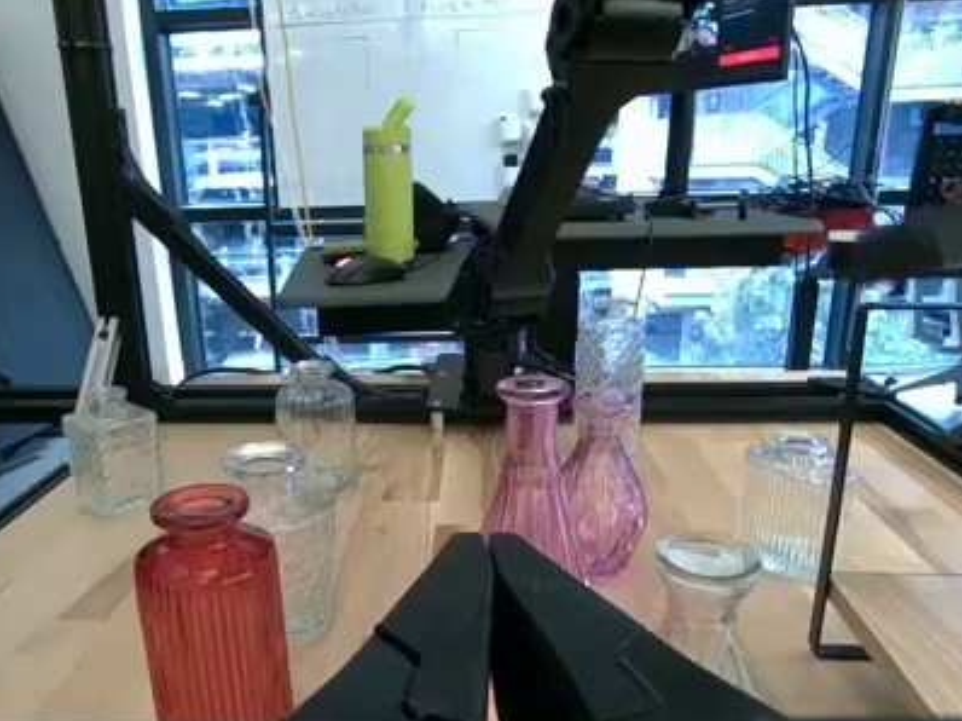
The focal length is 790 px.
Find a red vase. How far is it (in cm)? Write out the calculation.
Location: (204, 569)
Edges: (141, 616), (278, 601)
Apparent size = √((278 − 141)² + (616 − 601)²) = 138 px
Actual size ≈ 4.8 cm
Distance from the camera = focal length × actual size / apparent size = 790 × 4.8 / 138 = 27.5 cm
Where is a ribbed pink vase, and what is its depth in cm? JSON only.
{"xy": [528, 511], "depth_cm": 38.4}
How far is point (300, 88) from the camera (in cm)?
311.3
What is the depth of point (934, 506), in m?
0.566
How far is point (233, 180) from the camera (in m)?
3.474
